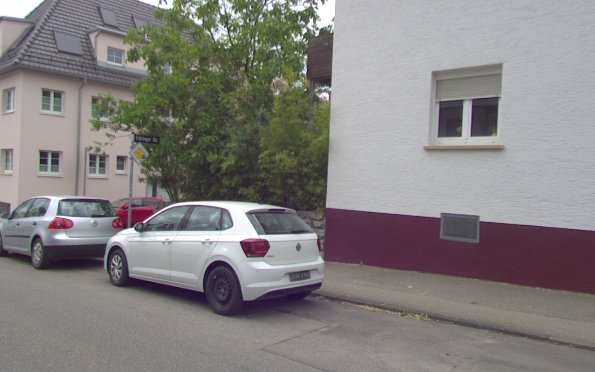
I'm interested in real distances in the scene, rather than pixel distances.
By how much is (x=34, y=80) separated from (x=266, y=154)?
15918 mm

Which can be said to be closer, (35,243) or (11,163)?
(35,243)

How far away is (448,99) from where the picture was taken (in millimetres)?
8526

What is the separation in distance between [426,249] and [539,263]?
1.83 meters

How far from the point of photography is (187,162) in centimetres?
1182

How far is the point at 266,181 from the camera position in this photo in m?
11.4

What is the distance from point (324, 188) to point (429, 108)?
279 centimetres

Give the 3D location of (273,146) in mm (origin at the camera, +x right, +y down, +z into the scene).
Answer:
(-571, -917, 10624)

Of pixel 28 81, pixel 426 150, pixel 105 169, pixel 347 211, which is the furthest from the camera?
pixel 105 169

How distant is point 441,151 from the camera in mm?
8431

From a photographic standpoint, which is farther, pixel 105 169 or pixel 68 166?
pixel 105 169

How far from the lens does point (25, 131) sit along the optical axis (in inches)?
789

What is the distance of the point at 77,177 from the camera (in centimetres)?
2184

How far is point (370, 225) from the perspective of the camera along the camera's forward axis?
30.4ft

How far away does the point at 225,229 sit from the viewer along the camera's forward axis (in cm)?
582

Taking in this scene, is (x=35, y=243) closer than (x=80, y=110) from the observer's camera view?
Yes

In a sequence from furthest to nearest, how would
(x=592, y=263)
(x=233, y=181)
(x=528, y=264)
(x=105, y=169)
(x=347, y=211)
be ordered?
(x=105, y=169) → (x=233, y=181) → (x=347, y=211) → (x=528, y=264) → (x=592, y=263)

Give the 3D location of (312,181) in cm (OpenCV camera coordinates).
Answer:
(33, -10, 1032)

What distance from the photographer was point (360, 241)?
944 cm

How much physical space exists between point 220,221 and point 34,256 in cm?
486

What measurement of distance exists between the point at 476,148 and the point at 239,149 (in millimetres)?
5578

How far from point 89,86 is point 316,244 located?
20062 millimetres

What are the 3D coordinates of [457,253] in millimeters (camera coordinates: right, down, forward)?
(2832, 1165, 8233)
